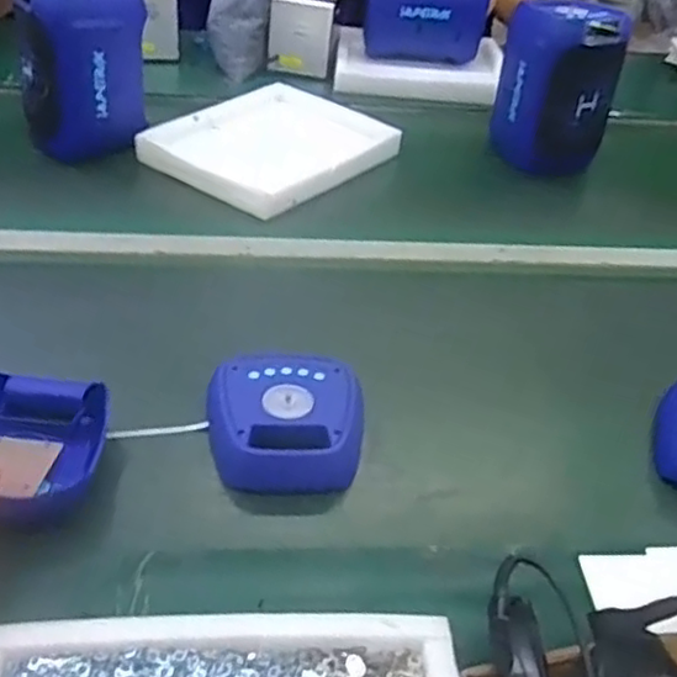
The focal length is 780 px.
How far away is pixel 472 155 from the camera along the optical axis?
1.445 meters

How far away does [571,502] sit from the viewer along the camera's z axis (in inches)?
30.48

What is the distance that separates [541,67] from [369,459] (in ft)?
2.555

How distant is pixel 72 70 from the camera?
1.162 m

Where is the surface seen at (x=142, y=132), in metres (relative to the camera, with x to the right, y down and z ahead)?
(-0.309, -0.323, 1.249)

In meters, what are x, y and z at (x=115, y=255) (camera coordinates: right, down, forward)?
(-0.303, -0.111, 1.065)

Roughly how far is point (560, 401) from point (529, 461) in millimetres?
146

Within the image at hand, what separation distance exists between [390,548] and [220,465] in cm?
18.5

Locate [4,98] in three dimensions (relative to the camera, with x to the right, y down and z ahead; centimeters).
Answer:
(-55.0, -39.4, 130.6)

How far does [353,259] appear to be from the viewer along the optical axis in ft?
3.449

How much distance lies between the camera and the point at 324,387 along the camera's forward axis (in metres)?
0.816

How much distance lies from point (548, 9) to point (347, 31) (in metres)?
0.529

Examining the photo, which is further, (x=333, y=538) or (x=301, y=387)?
(x=301, y=387)

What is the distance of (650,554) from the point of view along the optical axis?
0.711 meters

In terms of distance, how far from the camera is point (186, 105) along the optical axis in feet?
4.485

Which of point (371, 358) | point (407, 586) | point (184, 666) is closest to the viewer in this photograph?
point (184, 666)

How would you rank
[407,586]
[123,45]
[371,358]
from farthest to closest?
[123,45] > [371,358] > [407,586]

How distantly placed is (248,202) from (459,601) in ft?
2.245

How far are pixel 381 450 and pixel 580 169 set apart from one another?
0.786 meters

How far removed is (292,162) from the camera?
1203 millimetres

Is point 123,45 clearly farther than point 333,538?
Yes

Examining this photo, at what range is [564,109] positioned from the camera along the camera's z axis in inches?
50.56

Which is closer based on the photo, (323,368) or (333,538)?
(333,538)
